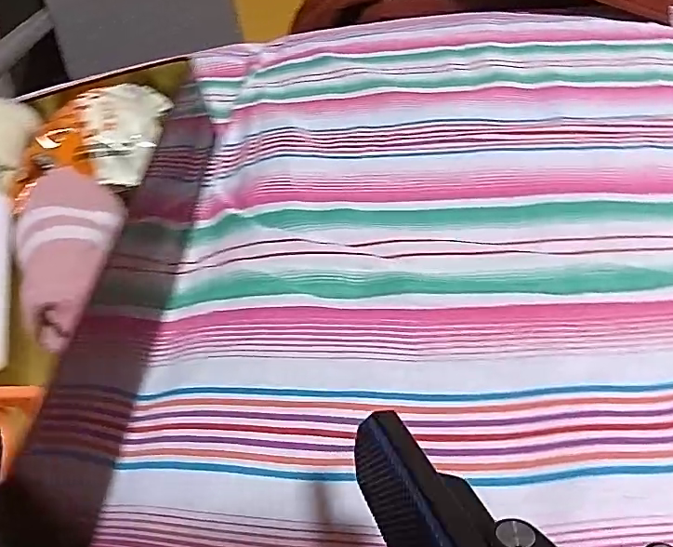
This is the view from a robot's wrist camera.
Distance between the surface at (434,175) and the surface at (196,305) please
5 inches

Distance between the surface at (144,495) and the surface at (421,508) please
5 inches

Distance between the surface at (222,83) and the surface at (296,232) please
8 inches

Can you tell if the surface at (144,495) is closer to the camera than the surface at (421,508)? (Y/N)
N

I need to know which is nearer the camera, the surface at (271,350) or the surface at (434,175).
the surface at (271,350)

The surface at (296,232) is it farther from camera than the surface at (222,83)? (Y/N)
N

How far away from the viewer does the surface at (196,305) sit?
9 inches

